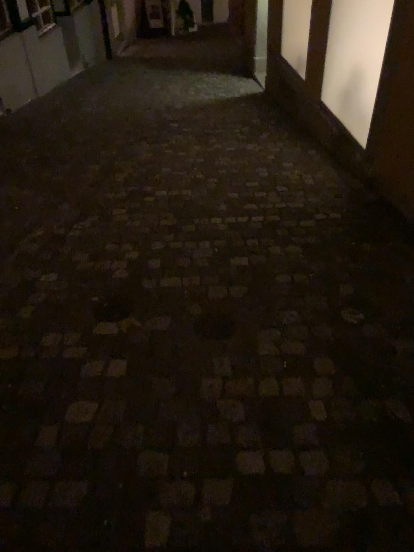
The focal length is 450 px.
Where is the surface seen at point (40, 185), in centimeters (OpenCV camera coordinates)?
(-125, -64, 346)

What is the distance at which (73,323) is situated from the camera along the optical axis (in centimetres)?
199

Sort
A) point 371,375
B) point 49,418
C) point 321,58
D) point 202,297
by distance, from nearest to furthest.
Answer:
point 49,418 < point 371,375 < point 202,297 < point 321,58

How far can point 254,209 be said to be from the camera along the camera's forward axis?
2969mm

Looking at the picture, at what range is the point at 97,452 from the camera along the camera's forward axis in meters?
1.41

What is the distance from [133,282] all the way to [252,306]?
0.61 m

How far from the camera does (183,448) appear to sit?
1411mm

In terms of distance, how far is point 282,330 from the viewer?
190 cm

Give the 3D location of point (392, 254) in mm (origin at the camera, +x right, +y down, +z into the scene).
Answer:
(973, -82, 2377)

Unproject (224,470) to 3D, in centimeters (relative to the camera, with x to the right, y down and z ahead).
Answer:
(5, 59, 134)

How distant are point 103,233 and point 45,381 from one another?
1.24m

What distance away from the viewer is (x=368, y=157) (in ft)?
10.3

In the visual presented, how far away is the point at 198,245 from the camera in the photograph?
2.56 meters

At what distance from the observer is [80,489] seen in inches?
51.5

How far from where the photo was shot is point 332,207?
2965 millimetres

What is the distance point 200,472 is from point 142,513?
7.8 inches

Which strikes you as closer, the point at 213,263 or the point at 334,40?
the point at 213,263

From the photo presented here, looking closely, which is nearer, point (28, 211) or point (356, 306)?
point (356, 306)

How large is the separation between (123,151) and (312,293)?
8.88ft

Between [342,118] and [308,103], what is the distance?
972mm

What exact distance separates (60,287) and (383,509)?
5.49 feet

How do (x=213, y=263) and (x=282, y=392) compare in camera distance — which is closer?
(x=282, y=392)

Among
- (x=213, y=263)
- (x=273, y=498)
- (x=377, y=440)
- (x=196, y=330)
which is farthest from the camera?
(x=213, y=263)
